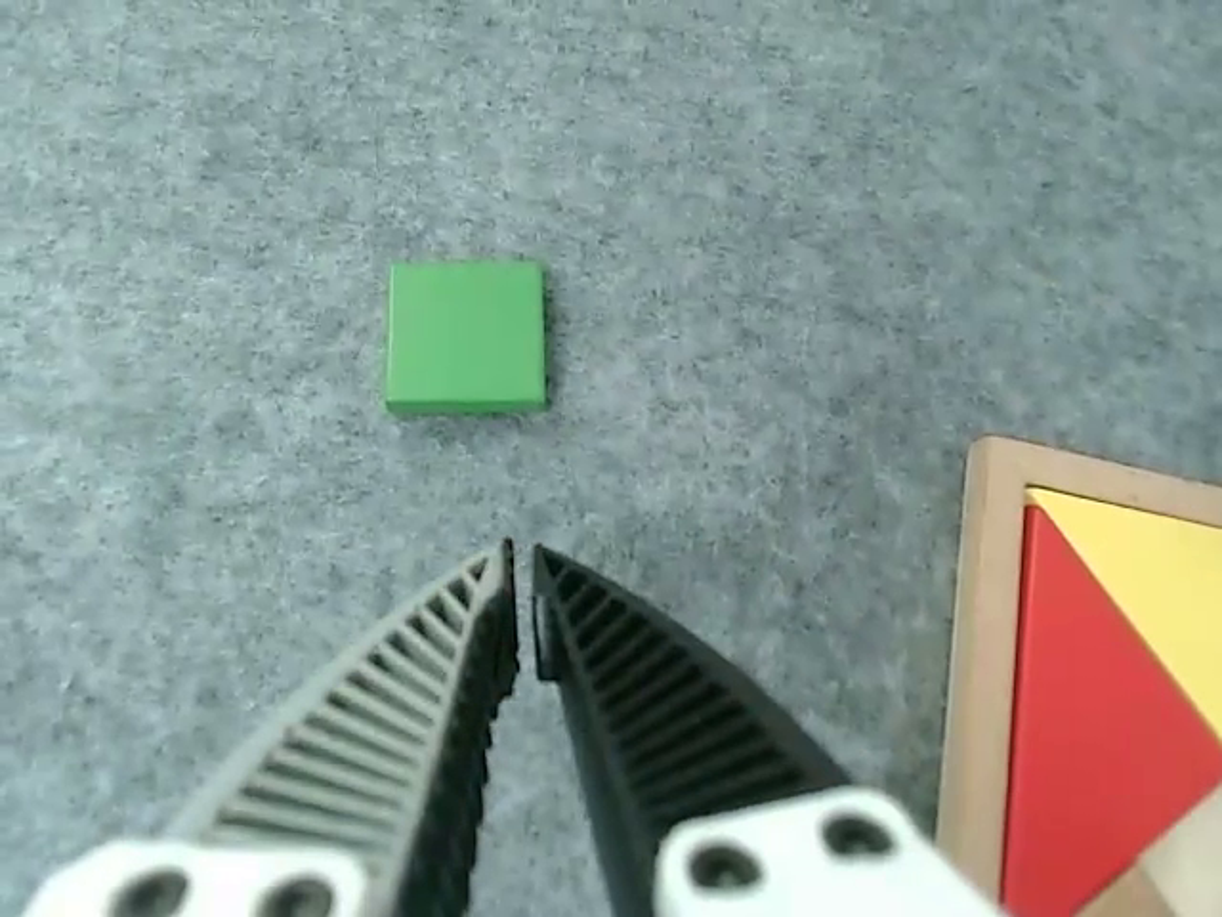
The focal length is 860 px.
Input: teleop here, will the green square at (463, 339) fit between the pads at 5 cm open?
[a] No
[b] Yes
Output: [b]
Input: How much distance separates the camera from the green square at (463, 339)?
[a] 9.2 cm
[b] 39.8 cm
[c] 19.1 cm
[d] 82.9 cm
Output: [c]
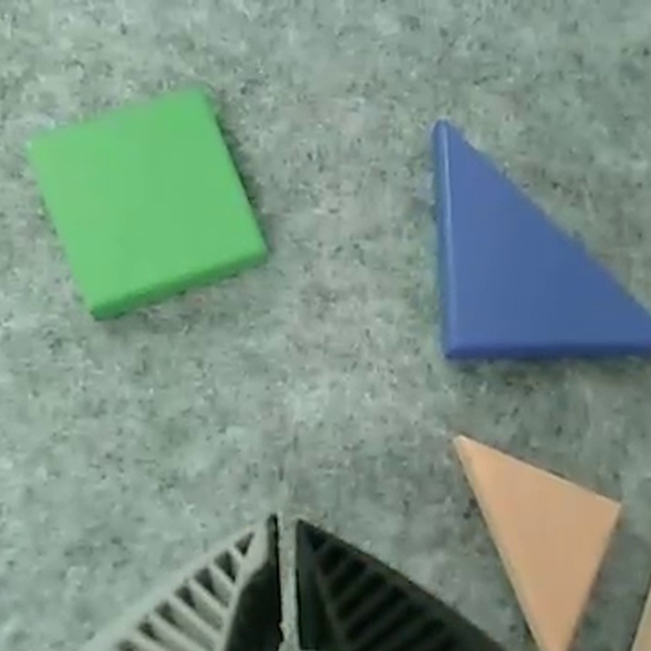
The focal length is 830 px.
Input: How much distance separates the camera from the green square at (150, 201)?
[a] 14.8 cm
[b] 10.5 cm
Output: [a]
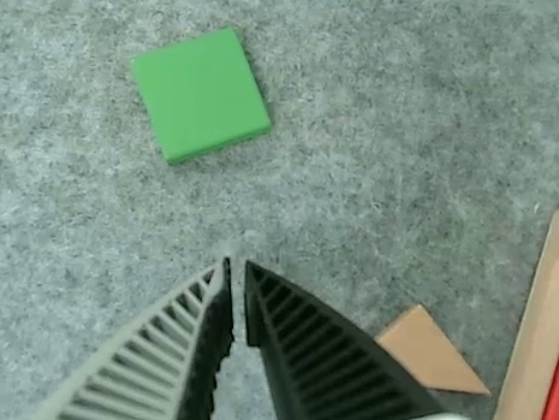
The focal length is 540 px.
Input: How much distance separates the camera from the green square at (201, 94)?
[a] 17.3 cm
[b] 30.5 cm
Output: [a]
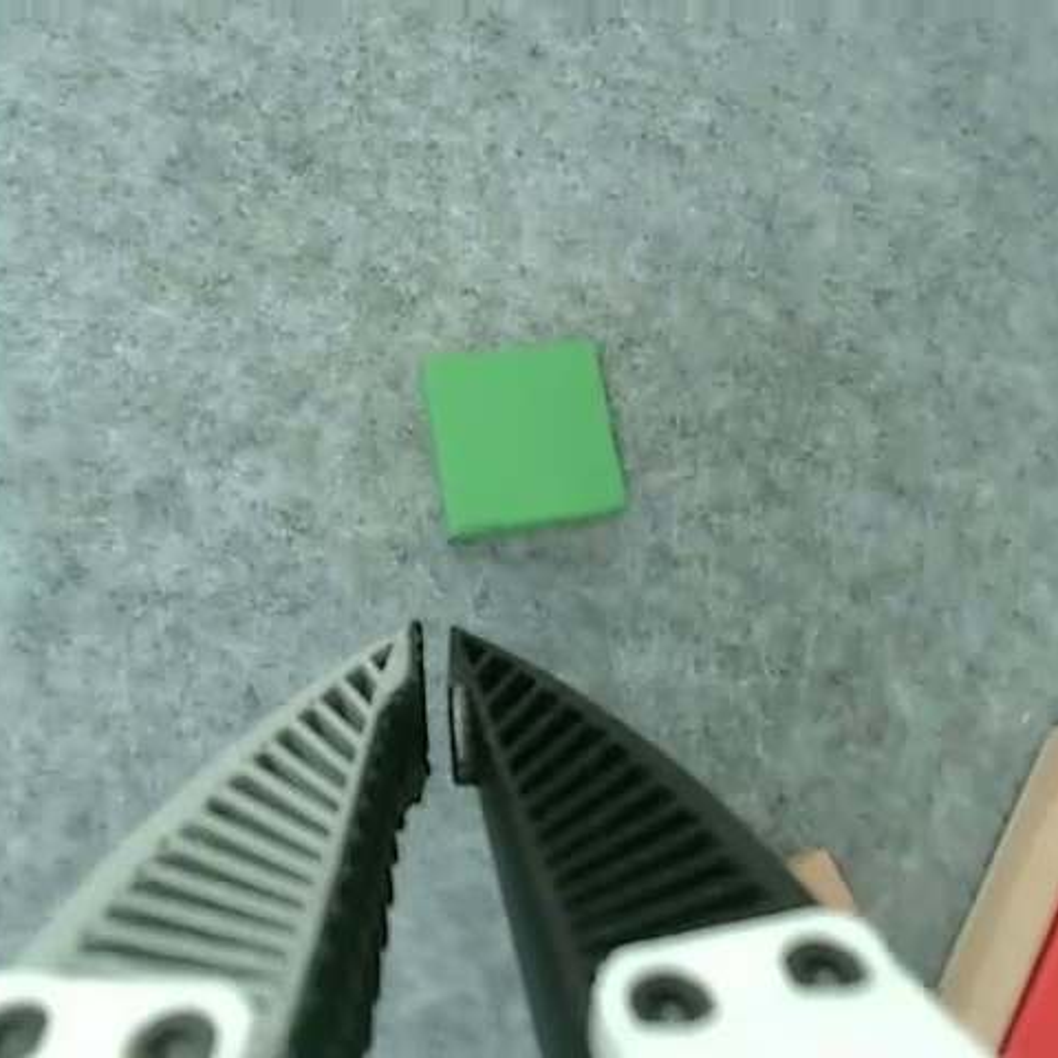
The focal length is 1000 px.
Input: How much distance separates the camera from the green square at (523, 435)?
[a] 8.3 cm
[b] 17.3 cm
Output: [b]
